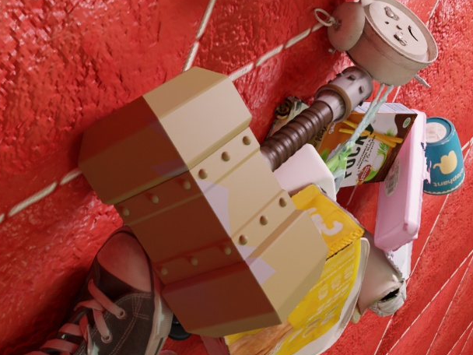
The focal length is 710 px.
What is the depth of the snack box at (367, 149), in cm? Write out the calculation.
Opposite edges: (386, 102), (343, 185)
True size ≈ 11.3 cm
Size in the image = sqrt((386 - 343)^2 + (185 - 102)^2) = 93 px
Depth = focal length * true size / size in the image = 710 * 11.3 / 93 = 86.3 cm
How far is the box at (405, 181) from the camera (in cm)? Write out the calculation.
Opposite edges: (412, 110), (403, 279)
True size ≈ 22.9 cm
Size in the image = sqrt((412 - 403)^2 + (279 - 110)^2) = 169 px
Depth = focal length * true size / size in the image = 710 * 22.9 / 169 = 96.2 cm
